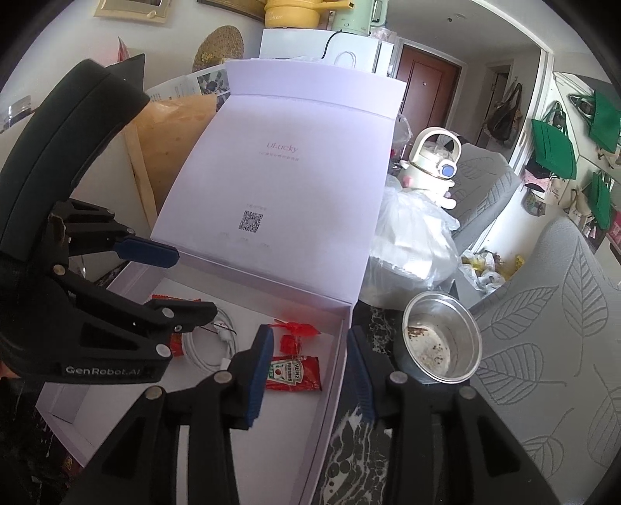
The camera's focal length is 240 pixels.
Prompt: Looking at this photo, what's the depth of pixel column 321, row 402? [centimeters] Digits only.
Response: 17.3

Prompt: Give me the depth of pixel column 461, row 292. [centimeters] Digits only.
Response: 147.9

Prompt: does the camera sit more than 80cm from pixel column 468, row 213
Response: No.

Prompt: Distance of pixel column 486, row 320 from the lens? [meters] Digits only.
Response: 0.312

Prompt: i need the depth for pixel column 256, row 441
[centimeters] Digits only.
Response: 15.4

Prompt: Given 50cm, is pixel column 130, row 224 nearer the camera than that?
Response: Yes.

